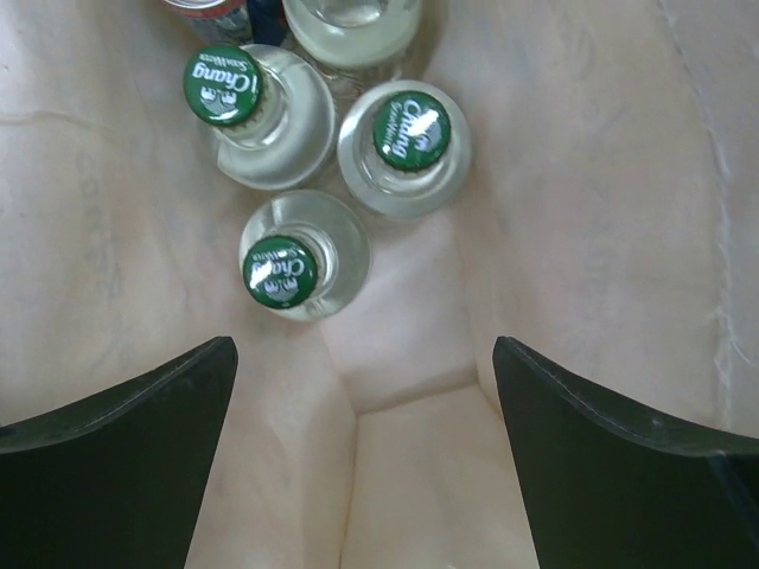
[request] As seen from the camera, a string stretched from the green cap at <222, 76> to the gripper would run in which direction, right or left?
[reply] right
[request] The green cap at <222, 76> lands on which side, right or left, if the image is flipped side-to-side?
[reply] right
